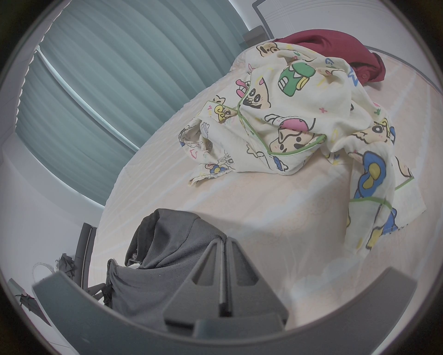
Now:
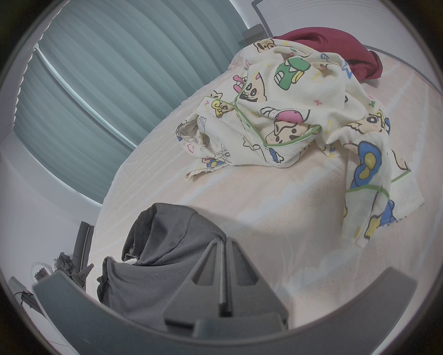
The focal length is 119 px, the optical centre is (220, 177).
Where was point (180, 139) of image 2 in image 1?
[183, 144]
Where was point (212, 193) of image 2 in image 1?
[216, 200]
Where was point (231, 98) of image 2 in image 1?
[234, 103]
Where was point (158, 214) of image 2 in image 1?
[161, 219]
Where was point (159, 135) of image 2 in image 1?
[162, 138]
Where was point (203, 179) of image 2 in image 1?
[206, 185]
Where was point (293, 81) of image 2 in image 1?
[298, 87]
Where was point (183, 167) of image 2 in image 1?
[186, 172]
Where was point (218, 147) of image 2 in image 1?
[221, 153]
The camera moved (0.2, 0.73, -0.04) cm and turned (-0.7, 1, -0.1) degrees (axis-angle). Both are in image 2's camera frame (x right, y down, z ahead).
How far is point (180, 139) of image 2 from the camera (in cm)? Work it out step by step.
Same point in image 1: (183, 144)
Lens distortion: small
Corrected for the turn = (183, 144) rotated by (0.7, -1, 0.1) degrees = (181, 142)
Shift in y = 142 − 139 = 3 px, too small to triangulate
Estimated depth ≈ 21.3 cm
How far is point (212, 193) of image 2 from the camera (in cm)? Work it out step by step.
Same point in image 1: (216, 200)
Lens distortion: small
Corrected for the turn = (216, 200) rotated by (0.7, -1, 0.1) degrees = (214, 199)
Shift in y = 199 − 193 = 6 px, too small to triangulate
Estimated depth ≈ 17.0 cm
